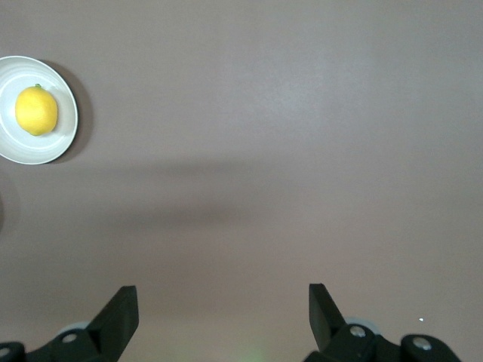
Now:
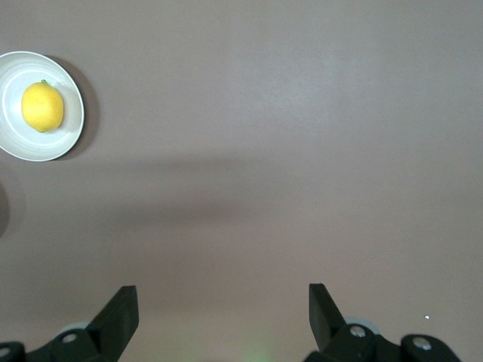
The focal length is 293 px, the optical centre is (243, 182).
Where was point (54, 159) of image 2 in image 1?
[48, 162]
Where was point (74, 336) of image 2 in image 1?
on the gripper
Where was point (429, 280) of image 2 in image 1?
[423, 282]
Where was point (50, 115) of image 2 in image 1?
[44, 119]
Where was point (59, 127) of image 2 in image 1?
[53, 130]
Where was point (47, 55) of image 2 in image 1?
[41, 59]
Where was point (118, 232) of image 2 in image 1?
[112, 235]
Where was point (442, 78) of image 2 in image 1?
[432, 81]
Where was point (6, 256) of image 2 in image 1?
[0, 259]
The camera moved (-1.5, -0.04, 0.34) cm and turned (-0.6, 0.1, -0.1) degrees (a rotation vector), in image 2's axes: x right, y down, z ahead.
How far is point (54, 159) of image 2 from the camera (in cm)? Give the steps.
In image 1: (48, 162)
Lens distortion: small
Without the rotation = (48, 162) rotated by (0.6, -0.1, 0.1) degrees = (47, 159)
Parallax in x = 47 - 54 = -7 px, too small to triangulate
Depth ≈ 58.3 cm
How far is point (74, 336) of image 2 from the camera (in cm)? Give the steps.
In image 1: it moves with the camera, so can't triangulate
Depth ≈ 10.3 cm
